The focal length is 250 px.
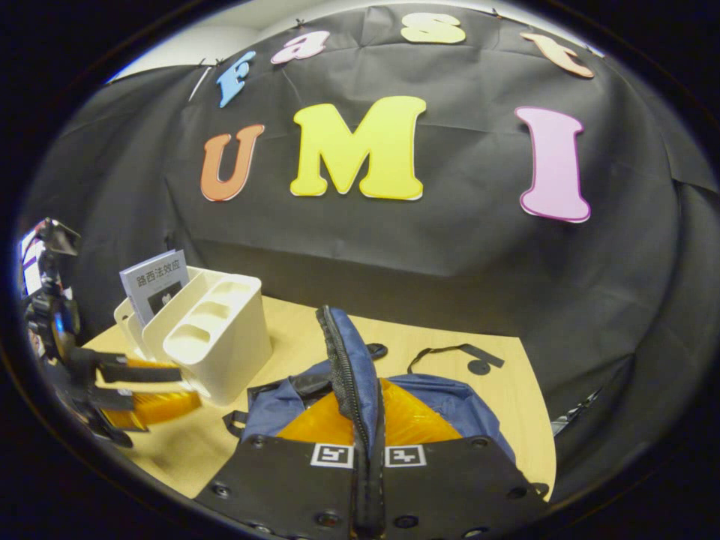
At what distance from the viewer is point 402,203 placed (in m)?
0.524

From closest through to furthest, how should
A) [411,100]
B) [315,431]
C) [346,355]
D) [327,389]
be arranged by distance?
[315,431] → [346,355] → [327,389] → [411,100]

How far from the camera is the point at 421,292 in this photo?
57.3 cm

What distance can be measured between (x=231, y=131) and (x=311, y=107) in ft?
1.134

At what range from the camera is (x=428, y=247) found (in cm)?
52.6

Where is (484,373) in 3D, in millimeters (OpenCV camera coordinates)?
(273, 261, 434)

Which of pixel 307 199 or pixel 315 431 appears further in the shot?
pixel 307 199

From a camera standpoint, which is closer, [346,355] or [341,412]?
[341,412]

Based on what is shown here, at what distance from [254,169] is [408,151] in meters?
0.477

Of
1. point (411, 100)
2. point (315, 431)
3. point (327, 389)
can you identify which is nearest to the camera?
point (315, 431)

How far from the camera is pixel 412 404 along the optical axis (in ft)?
0.335

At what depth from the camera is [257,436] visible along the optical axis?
6.1cm

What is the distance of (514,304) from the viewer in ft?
1.630

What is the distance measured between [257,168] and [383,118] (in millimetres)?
417

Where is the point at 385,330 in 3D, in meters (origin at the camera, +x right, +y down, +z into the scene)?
(0.068, 0.181, 0.614)

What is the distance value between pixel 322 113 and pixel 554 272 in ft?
2.453

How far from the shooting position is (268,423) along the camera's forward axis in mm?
277

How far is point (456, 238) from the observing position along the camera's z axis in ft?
1.621

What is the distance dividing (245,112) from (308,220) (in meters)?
0.552

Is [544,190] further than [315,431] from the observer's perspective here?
Yes

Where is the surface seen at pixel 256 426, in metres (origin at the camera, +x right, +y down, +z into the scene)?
(-0.164, 0.268, 0.266)

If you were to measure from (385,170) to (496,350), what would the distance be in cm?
57.4

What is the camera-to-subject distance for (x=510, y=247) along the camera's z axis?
17.57 inches
